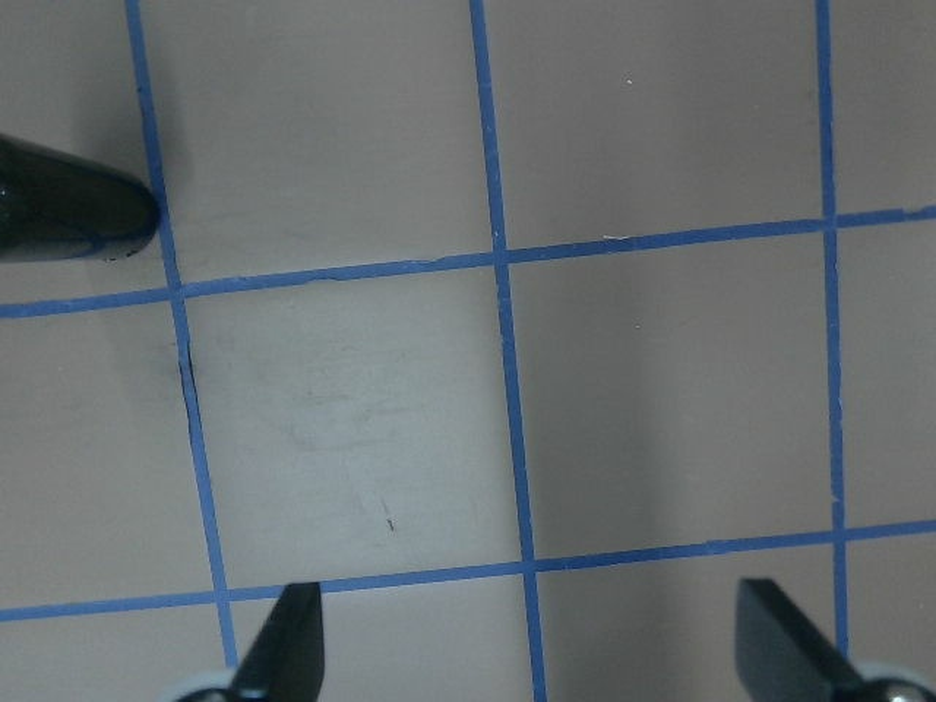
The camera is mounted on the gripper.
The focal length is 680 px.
Which gripper-frame move puts the fingers right at the loose bottle at column 70, row 205 (meters)? -> 0.243 m left, 0.118 m up, 0.241 m forward
